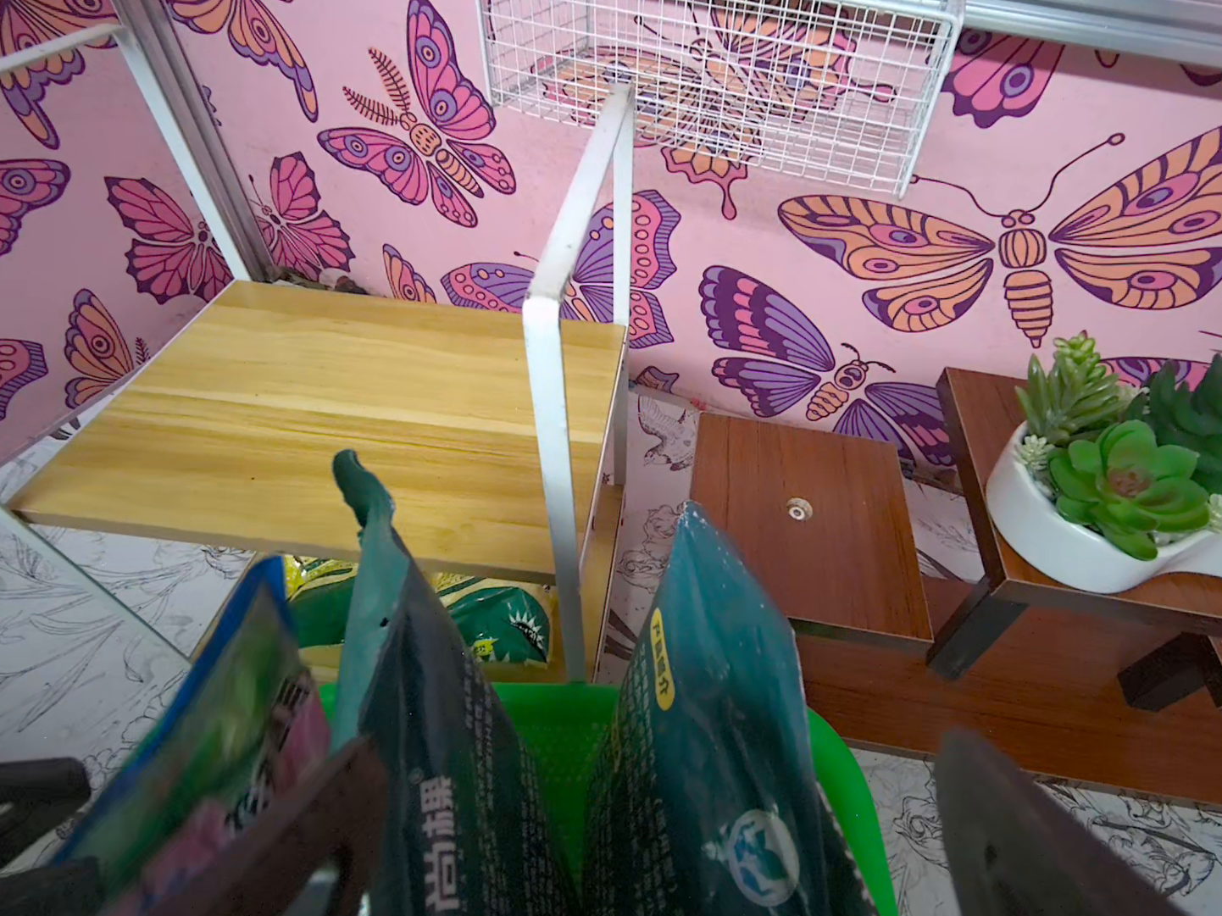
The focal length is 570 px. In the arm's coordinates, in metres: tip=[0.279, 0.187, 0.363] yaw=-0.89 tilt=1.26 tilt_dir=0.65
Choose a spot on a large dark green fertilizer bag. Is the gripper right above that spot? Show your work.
Large dark green fertilizer bag: at (719, 872)
Spot straight below the gripper: (641, 898)
Offset right in the image ≈ 0.019 m
Offset up in the image ≈ 0.001 m
Image right, in the arm's axes = (cos(yaw), sin(yaw)) = (cos(-0.89), sin(-0.89)) = (0.629, -0.777)
Image up, in the arm's axes = (-sin(yaw), cos(yaw)) = (0.777, 0.629)
Move = offset right × image right + offset up × image up = 0.019 × (0.629, -0.777) + 0.001 × (0.777, 0.629) = (0.013, -0.014) m
New position = tip + move = (0.279, 0.187) + (0.013, -0.014) = (0.292, 0.173) m
Length of the move = √(0.013² + (-0.014)²) = 0.019 m
Lined up (within 0.02 m)? 0.019 < 0.02, so yes
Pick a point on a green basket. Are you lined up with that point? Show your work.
Green basket: at (562, 717)
Spot straight below the gripper: (641, 898)
Offset right in the image ≈ -0.046 m
Offset up in the image ≈ 0.113 m
Image right, in the arm's axes = (cos(yaw), sin(yaw)) = (cos(-0.89), sin(-0.89)) = (0.629, -0.777)
Image up, in the arm's axes = (-sin(yaw), cos(yaw)) = (0.777, 0.629)
Move = offset right × image right + offset up × image up = -0.046 × (0.629, -0.777) + 0.113 × (0.777, 0.629) = (0.059, 0.107) m
New position = tip + move = (0.279, 0.187) + (0.059, 0.107) = (0.338, 0.294) m
Length of the move = √(0.059² + 0.107²) = 0.122 m
Lined up (within 0.02 m)? 0.122 ≥ 0.02, so no
